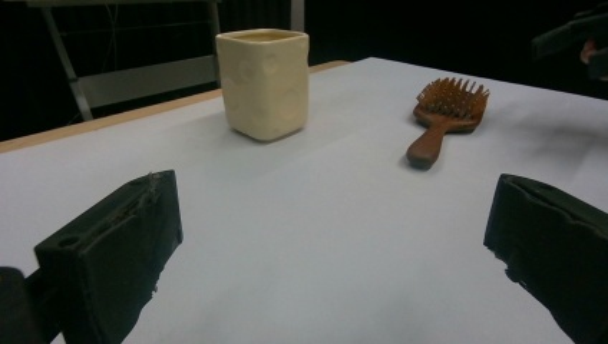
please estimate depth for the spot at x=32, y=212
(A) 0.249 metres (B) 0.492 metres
(A) 0.249 metres
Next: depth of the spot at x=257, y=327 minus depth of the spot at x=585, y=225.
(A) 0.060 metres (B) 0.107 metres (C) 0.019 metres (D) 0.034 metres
(B) 0.107 metres
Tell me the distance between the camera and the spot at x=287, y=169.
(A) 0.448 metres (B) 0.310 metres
(B) 0.310 metres
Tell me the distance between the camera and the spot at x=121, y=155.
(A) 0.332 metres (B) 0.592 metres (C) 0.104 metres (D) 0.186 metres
(A) 0.332 metres
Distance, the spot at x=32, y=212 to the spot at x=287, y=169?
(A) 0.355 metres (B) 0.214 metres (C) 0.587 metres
(B) 0.214 metres
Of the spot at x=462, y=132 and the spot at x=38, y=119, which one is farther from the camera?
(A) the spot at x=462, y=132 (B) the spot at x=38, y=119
(B) the spot at x=38, y=119
